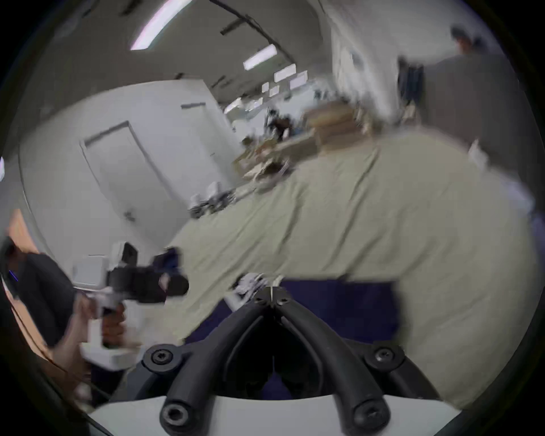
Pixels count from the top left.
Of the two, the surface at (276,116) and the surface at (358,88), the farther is the surface at (358,88).
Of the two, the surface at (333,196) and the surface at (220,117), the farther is the surface at (220,117).
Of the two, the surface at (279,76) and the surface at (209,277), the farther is the surface at (279,76).
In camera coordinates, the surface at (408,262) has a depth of 0.20 m.
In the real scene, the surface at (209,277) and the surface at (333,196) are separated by 0.47 m, point to point.
